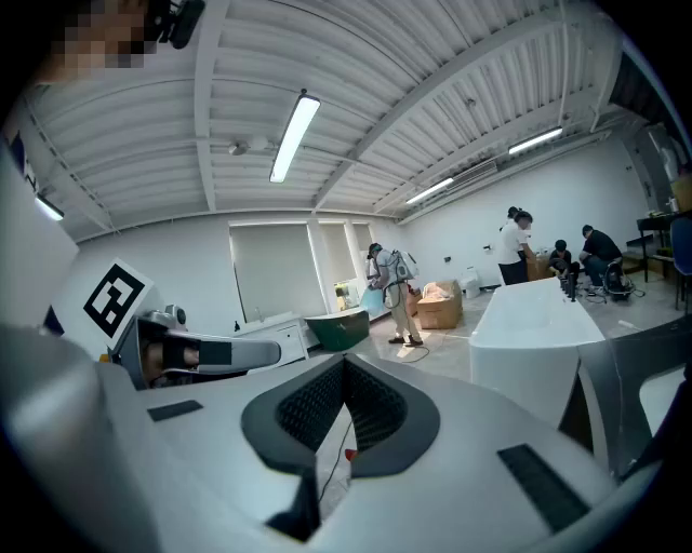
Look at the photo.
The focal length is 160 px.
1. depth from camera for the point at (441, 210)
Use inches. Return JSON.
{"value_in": 158.9}
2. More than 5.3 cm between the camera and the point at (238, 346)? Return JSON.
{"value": true}
